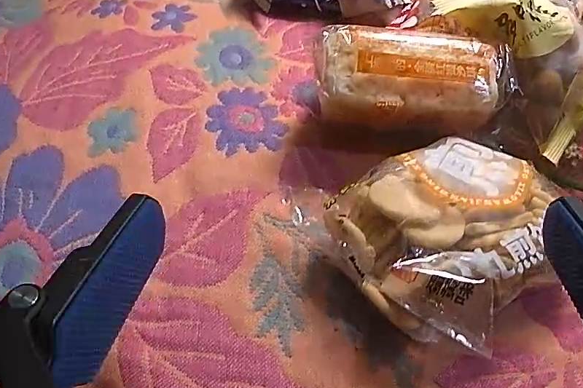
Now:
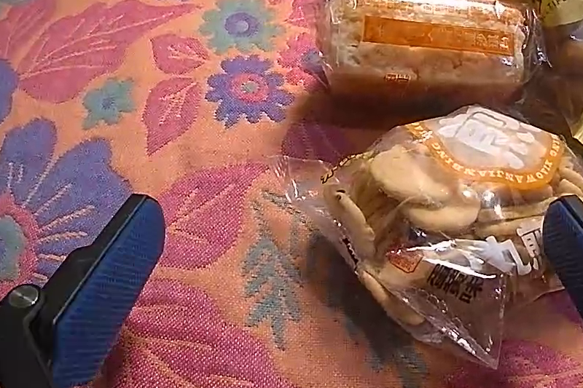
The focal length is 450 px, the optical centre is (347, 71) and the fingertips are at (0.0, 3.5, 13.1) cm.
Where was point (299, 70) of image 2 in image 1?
[292, 103]
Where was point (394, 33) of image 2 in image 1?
[384, 65]
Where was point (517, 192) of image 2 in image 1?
[498, 210]
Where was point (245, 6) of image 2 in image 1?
[238, 39]
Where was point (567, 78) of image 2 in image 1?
[536, 103]
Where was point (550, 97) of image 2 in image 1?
[521, 120]
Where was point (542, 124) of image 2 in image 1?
[513, 148]
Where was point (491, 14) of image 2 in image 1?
[468, 50]
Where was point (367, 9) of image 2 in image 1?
[360, 44]
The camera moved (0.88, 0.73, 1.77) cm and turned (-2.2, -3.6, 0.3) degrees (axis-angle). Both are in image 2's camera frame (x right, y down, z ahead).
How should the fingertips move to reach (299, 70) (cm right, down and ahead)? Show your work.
In image 1: (292, 103)
Lens distortion: small
Without the rotation = (292, 103) rotated by (2.2, 3.6, -0.3) degrees = (321, 86)
Parallax in x = 321 - 299 = 22 px
Pixels from centre = 321 - 347 = -26 px
Depth = (focal length * move right - pixels from centre * move ahead) / parallax = (450 * 0.88 - (-26) * 1.77) / 22 = (396 - (-46.02)) / 22 = 442.02 / 22 = 20.1 cm
Right of the camera = (x - centre x) * depth / focal length = (299 - 347) * 20.1 / 450 = -2.1 cm
Down from the camera = (y - centre y) * depth / focal length = (70 - 71) * 20.1 / 450 = 0.0 cm
Offset = (right, down, depth) - fingertips = (-2.1, 0.0, 20.1) - (0.0, 3.5, 13.1) = (-2.1, -3.5, 7.0) cm
Between the fingers? no
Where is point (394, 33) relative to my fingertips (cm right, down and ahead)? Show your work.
In image 1: (384, 65)
Lens distortion: small
Without the rotation = (384, 65) rotated by (2.2, 3.6, -0.3) degrees = (413, 47)
Parallax in x = 413 - 394 = 19 px
Pixels from centre = 413 - 347 = 66 px
Depth = (focal length * move right - pixels from centre * move ahead) / parallax = (450 * 0.88 - 66 * 1.77) / 19 = (396 - 116.82) / 19 = 279.18 / 19 = 14.7 cm
Right of the camera = (x - centre x) * depth / focal length = (394 - 347) * 14.7 / 450 = 1.5 cm
Down from the camera = (y - centre y) * depth / focal length = (33 - 71) * 14.7 / 450 = -1.2 cm
Offset = (right, down, depth) - fingertips = (1.5, -1.2, 14.7) - (0.0, 3.5, 13.1) = (1.5, -4.7, 1.6) cm
Between the fingers? no
